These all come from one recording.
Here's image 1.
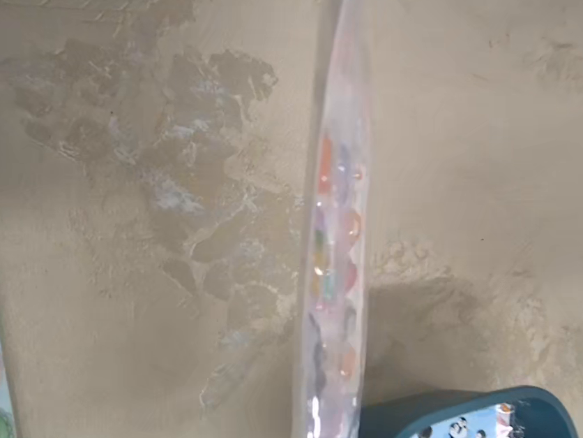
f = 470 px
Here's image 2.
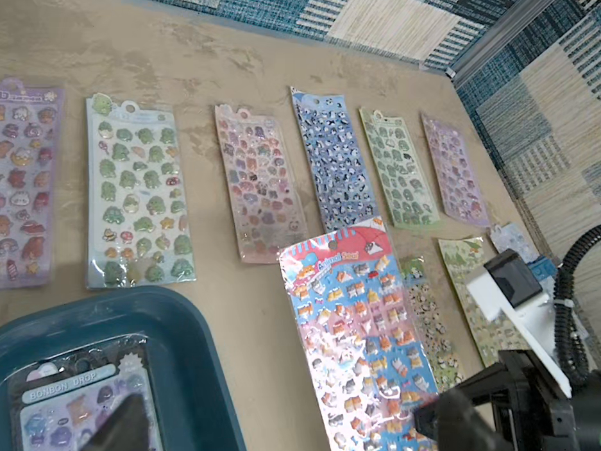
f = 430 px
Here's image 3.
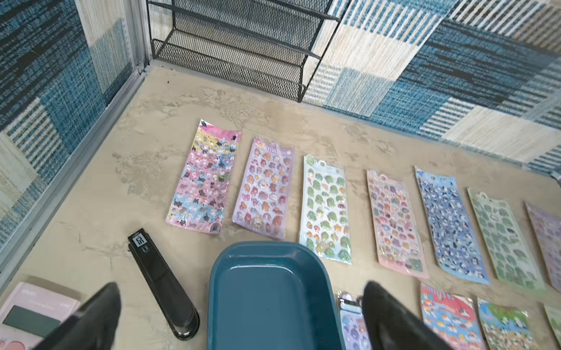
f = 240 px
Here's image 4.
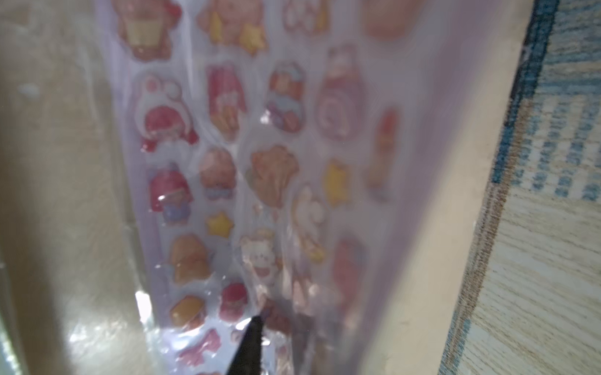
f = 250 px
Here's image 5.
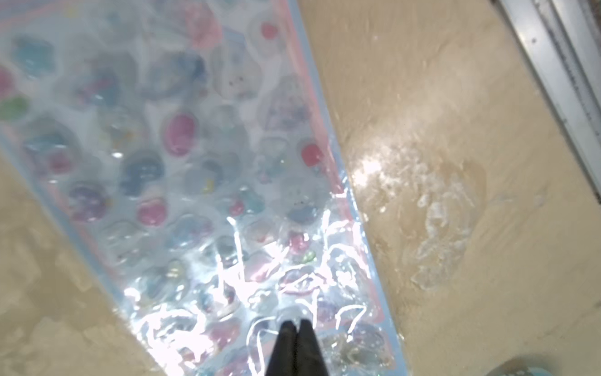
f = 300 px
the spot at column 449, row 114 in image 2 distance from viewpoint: 81 cm
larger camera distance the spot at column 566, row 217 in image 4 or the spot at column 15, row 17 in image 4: the spot at column 566, row 217 in image 4
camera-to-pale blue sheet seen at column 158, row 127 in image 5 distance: 10 cm
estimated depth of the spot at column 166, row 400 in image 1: 21 cm
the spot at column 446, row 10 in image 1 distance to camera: 34 cm
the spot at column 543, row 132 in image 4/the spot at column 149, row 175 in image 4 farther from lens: the spot at column 543, row 132 in image 4
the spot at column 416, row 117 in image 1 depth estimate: 31 cm
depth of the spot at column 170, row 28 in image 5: 9 cm
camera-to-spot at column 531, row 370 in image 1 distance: 34 cm
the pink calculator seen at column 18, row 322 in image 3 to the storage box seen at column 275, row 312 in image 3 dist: 32 cm
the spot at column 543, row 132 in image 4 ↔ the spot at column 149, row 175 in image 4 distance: 26 cm
